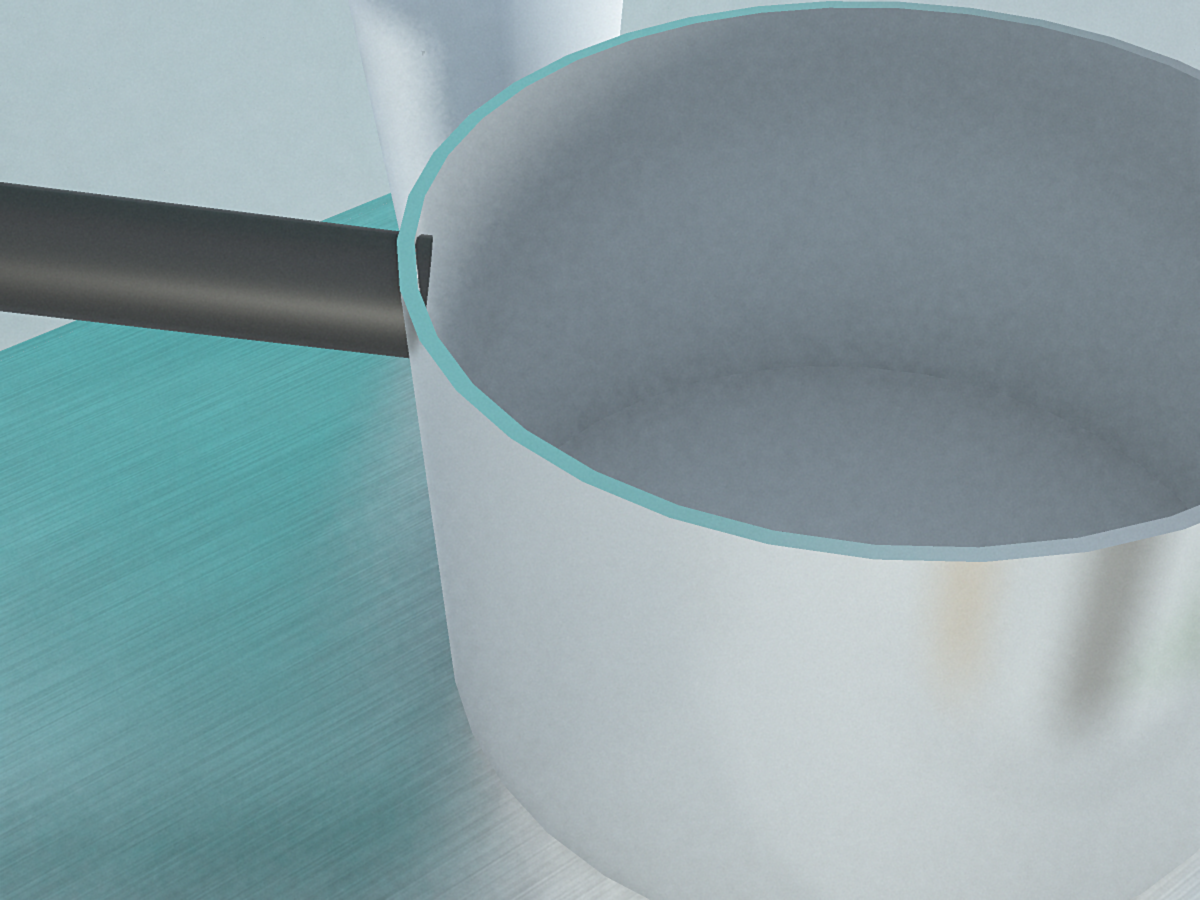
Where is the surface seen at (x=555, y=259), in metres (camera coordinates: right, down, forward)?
(-0.009, -0.040, 0.388)

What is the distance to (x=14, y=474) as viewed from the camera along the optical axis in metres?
0.420

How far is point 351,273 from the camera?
0.314 m

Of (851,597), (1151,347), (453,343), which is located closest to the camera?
(851,597)

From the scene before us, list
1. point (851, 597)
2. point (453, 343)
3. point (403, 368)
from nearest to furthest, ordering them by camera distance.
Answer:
point (851, 597) → point (453, 343) → point (403, 368)

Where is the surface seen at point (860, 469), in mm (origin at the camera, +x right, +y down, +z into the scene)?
(58, 4, 410)

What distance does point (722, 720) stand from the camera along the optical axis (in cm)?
28.6

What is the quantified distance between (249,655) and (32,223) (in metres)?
0.107

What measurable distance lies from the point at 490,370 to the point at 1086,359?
13.3 centimetres

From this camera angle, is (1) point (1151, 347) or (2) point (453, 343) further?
(1) point (1151, 347)

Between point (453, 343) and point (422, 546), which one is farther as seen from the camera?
point (422, 546)

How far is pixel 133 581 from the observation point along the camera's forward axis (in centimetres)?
39.2

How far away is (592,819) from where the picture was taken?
0.323m

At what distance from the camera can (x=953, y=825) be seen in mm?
293

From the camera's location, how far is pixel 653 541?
268mm

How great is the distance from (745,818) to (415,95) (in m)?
0.191

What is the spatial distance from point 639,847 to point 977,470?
13.4 cm

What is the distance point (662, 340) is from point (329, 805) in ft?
0.447

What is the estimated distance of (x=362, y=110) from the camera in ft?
9.548

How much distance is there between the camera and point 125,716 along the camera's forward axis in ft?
1.191

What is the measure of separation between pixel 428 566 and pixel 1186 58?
2.850 metres

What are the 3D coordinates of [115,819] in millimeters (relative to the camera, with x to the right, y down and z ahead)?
(-90, 69, 343)
